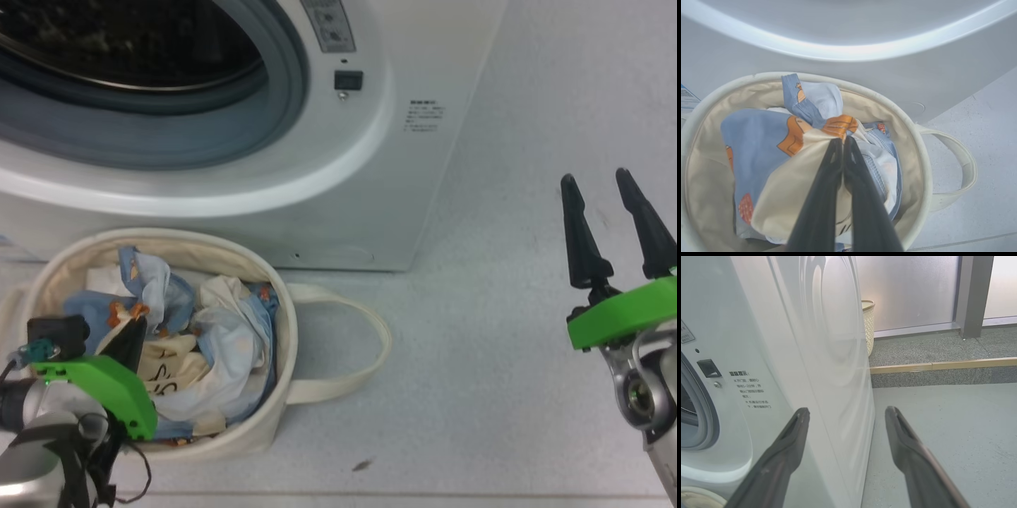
Straight-line distance, pixel (981,382) to the darker grey raised strip at (989,339): 24.7cm.
Judging by eye, the darker grey raised strip at (989,339) is 94.6cm from the camera.
A string stretched from the dark post at (969,288) to pixel (945,368) would measure 38.4cm.
As the crow flies, pixel (817,481) to pixel (799,484) is 4.0cm.
Pixel (997,351) lies at a distance from pixel (946,301) of about 37.8cm.
Measured from the camera, the closer of pixel (981,382) and pixel (946,301) is pixel (981,382).
